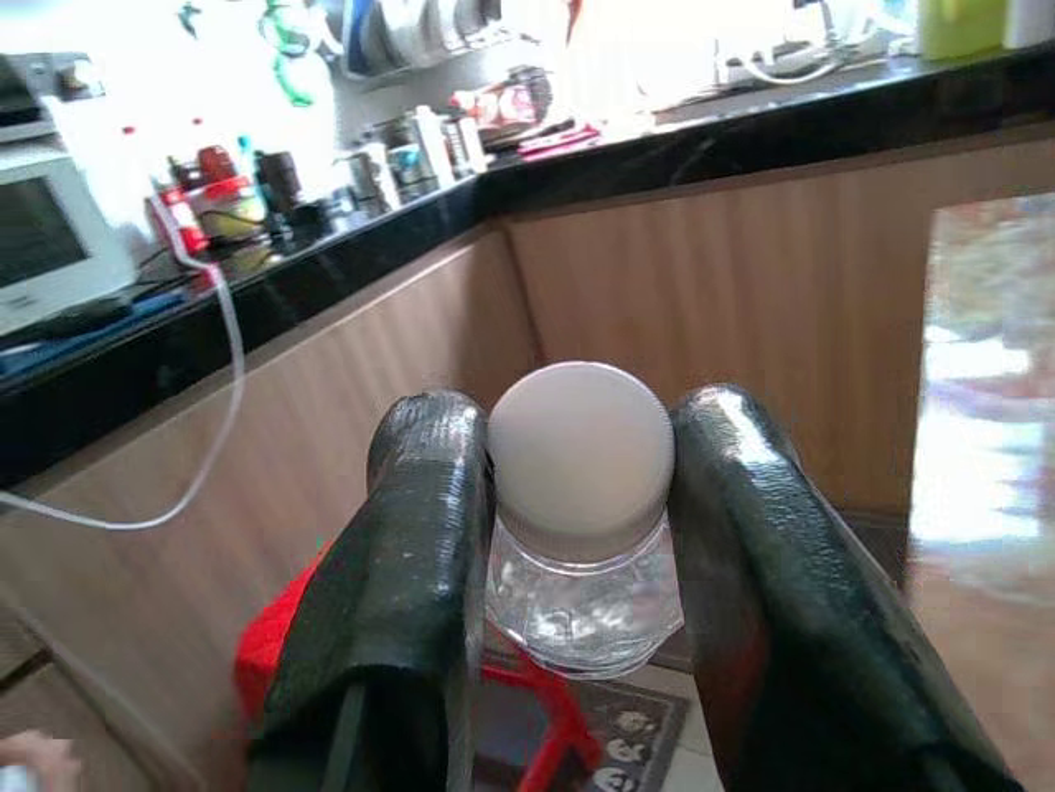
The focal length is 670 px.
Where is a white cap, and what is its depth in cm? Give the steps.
Position in the image: (581, 436)
Opposite edges: (570, 363), (597, 560)
Size in the image = sqrt((597 - 570)^2 + (560 - 363)^2) = 199 px
Actual size: about 2.8 cm
Depth = focal length * actual size / size in the image = 670 * 2.8 / 199 = 9.4 cm
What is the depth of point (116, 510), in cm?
77.4
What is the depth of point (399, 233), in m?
1.121
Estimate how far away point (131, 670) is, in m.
0.783
